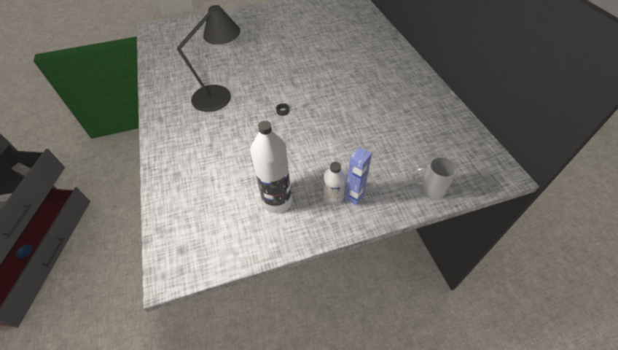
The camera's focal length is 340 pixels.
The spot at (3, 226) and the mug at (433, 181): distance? About 1.777 m, straight-line.
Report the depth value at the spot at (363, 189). That's 0.991 m.
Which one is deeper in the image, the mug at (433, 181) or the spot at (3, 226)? The spot at (3, 226) is further.
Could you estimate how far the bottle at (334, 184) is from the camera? It's roughly 0.937 m from the lens.
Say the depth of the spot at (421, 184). Estimated at 1.033 m.
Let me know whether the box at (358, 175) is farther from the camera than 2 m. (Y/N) N
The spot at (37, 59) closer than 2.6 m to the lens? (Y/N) Y
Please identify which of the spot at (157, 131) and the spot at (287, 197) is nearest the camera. The spot at (287, 197), it seems.
